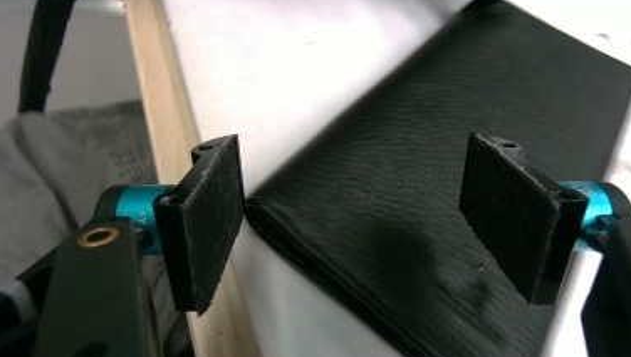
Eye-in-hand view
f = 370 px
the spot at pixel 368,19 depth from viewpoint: 20 cm
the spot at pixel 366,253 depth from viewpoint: 12 cm
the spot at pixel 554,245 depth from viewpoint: 7 cm
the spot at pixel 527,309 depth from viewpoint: 12 cm
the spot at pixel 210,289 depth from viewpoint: 8 cm
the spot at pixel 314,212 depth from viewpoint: 12 cm
